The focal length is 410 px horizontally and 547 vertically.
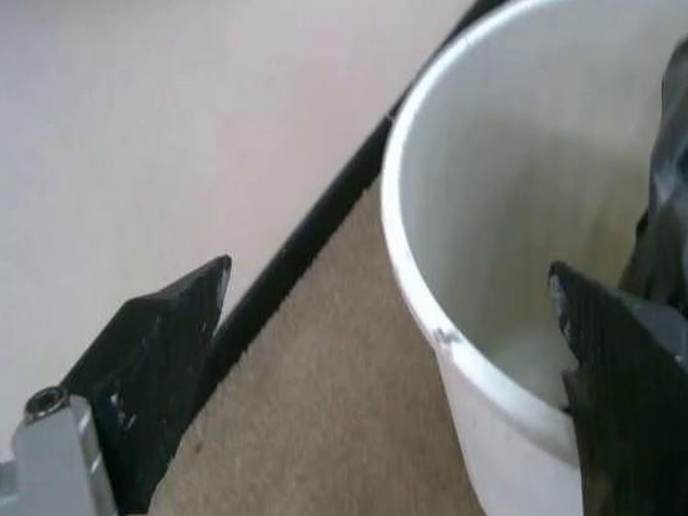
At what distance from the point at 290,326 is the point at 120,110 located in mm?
282

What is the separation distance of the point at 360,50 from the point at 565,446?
0.507 m

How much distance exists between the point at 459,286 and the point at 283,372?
0.865 ft

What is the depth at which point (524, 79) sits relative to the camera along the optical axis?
0.298 meters

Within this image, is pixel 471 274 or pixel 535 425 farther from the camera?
pixel 471 274

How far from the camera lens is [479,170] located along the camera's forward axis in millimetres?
320

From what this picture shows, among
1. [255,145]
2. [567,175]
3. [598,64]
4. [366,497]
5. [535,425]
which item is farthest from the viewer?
[255,145]

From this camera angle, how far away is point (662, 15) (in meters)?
0.258

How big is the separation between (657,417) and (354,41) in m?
0.535

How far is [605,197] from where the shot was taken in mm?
354

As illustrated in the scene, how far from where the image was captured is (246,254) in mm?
521

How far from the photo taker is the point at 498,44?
28.1 centimetres

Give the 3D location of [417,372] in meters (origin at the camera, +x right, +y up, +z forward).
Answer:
(0.087, -0.100, 0.467)

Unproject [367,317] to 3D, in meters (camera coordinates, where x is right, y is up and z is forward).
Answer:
(0.032, -0.058, 0.527)

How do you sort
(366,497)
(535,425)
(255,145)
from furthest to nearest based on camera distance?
(255,145), (366,497), (535,425)

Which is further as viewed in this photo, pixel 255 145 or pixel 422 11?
pixel 422 11

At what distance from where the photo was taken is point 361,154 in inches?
24.53

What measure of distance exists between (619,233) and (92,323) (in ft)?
1.668

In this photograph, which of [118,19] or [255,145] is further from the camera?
[255,145]

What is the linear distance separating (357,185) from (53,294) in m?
0.401

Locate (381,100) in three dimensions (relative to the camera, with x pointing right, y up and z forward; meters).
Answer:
(0.060, 0.181, 0.630)

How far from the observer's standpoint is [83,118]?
353 millimetres

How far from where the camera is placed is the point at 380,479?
419 mm
